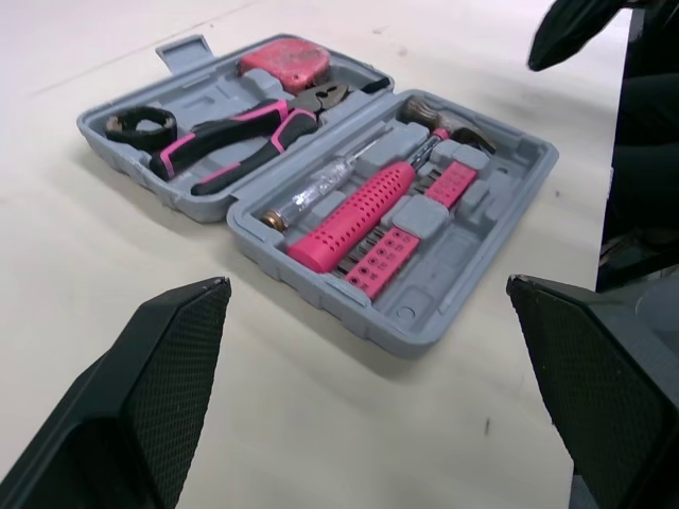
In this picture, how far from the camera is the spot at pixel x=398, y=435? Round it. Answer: 0.15 metres
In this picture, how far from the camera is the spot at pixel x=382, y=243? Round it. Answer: 0.21 metres
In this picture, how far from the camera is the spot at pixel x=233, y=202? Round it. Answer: 0.22 metres
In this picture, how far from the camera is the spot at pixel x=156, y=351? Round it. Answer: 0.06 metres
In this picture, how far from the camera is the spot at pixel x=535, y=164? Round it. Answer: 0.26 metres
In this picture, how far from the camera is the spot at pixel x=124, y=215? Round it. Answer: 0.22 metres
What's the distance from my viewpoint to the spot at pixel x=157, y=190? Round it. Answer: 0.22 metres
